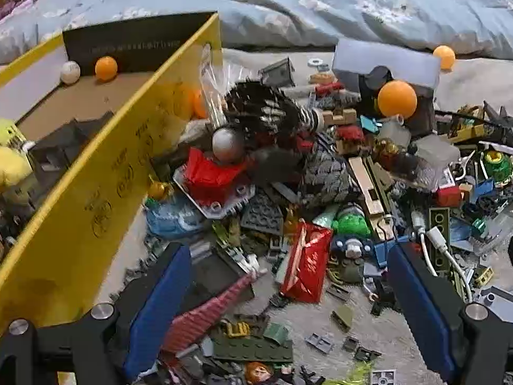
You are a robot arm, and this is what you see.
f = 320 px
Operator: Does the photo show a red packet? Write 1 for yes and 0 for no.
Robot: 1
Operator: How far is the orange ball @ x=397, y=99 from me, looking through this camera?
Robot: The picture puts the orange ball @ x=397, y=99 at a depth of 11.4 inches.
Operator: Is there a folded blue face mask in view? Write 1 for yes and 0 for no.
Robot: 0
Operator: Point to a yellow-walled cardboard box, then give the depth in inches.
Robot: x=82, y=206, 6.7 inches
